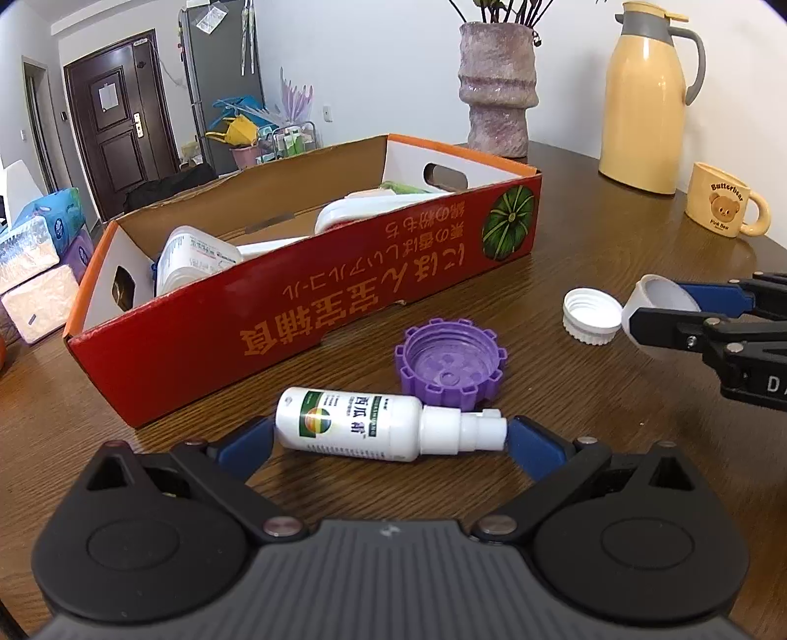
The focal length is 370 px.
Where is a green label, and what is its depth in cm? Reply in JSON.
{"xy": [378, 424], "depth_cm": 13.6}
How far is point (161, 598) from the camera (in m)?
0.034
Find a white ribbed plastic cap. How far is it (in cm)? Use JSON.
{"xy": [592, 314], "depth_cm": 20.3}
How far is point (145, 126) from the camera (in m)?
3.056
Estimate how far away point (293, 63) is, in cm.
169.5
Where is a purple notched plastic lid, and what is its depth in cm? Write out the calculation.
Location: (450, 363)
Edges: (394, 353), (503, 371)
Size in pixels = √((503 - 394)² + (371 - 353)²) = 110 px
True size ≈ 5.3 cm
Distance from the camera = focal length × true size / size in pixels = 370 × 5.3 / 110 = 17.8 cm
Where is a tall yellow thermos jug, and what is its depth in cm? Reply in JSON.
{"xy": [642, 98], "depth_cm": 35.6}
